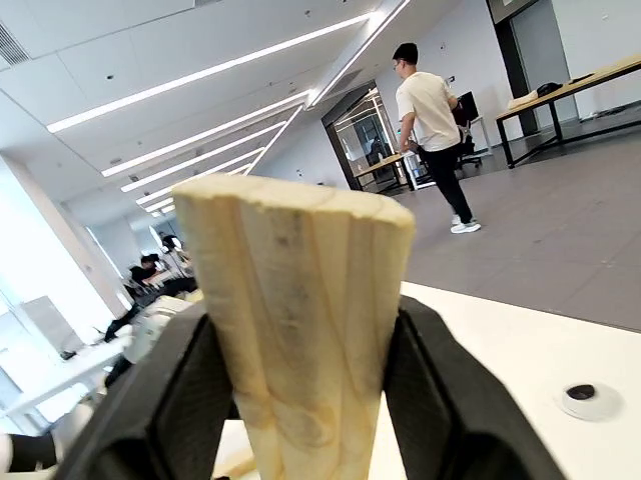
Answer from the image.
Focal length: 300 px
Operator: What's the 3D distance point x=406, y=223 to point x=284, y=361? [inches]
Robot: 1.7 in
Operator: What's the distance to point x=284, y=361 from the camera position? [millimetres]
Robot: I'd say 74 mm.
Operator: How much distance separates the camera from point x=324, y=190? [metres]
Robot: Approximately 0.065 m.
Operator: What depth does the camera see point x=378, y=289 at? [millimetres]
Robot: It's about 67 mm away.
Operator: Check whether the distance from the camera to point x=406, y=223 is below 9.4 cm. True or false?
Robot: True.
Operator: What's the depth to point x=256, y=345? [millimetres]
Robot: It's about 73 mm away.
